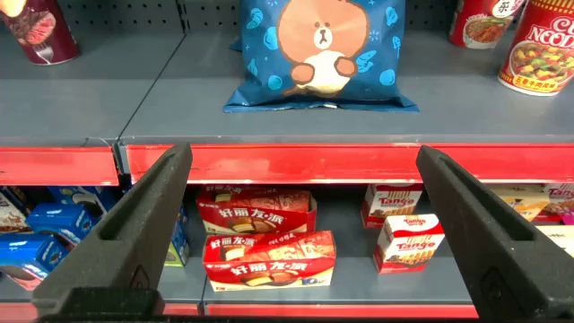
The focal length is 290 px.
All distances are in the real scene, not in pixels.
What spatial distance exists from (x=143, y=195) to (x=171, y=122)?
9.68 inches

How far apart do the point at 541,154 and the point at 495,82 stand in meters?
0.124

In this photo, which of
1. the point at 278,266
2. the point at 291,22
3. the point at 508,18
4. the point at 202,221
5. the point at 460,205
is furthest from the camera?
the point at 202,221

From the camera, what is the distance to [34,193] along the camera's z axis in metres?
0.653

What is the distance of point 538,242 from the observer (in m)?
0.076

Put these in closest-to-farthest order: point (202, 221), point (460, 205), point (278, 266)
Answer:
point (460, 205) → point (278, 266) → point (202, 221)

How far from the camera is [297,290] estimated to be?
1.969 ft

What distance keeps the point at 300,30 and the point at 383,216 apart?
19.76 inches

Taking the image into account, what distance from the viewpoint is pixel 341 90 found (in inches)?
13.11

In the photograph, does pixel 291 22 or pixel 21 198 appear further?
pixel 21 198

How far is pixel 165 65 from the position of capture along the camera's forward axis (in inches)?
16.58

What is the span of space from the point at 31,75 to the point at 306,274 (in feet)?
1.765

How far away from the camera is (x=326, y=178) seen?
12.21 inches

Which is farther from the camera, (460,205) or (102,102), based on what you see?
(102,102)

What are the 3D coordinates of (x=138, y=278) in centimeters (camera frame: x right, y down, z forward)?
(-3.9, 3.1, 7.7)

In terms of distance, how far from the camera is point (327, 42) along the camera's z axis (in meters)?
0.306

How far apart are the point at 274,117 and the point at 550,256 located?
0.276m

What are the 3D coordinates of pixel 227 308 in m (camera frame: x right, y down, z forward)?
(-0.114, 0.289, 0.572)

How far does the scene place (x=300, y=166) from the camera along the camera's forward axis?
1.004 feet

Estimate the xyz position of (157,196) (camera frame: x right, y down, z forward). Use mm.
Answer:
(-40, 11, 91)

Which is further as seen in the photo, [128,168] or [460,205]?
[128,168]

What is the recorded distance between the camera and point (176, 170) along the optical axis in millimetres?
105

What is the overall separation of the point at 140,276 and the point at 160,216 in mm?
19
